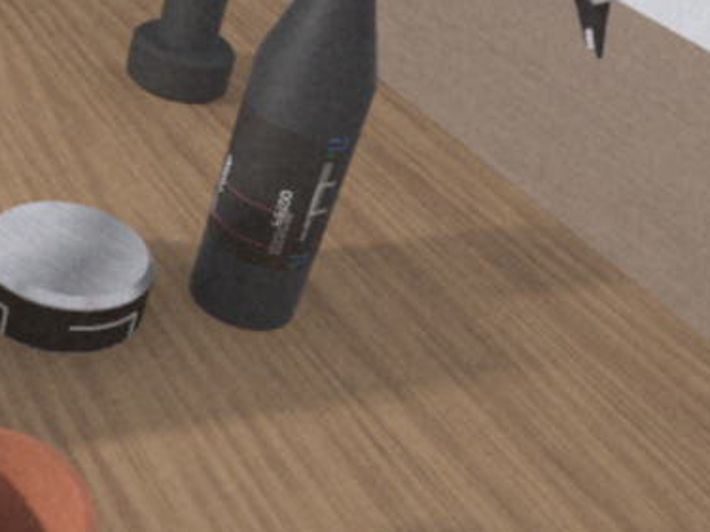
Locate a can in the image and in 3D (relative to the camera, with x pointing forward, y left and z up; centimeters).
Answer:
(61, 279), at (45.0, 13.3, -0.6)

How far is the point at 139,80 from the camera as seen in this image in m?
0.71

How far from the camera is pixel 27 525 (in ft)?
0.99

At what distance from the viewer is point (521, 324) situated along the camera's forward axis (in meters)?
0.62

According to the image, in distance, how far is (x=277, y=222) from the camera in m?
0.49

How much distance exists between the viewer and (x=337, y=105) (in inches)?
18.05

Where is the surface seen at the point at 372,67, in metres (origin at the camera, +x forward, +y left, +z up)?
(0.465, -0.008, 0.091)

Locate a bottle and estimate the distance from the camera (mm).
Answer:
(301,116), 459 mm

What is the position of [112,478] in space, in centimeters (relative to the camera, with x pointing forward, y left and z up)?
(41.4, 9.9, -8.7)

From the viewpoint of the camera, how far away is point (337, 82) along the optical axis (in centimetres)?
45.4

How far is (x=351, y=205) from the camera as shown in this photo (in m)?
0.67

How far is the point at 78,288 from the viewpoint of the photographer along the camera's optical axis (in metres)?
0.45
